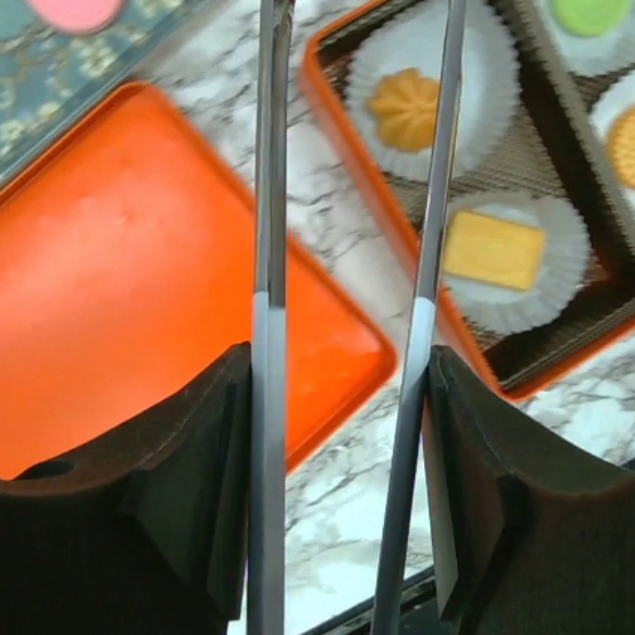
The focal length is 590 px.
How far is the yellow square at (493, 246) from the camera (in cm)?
31.8
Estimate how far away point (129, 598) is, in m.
0.067
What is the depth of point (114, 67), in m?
0.281
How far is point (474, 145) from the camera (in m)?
0.306
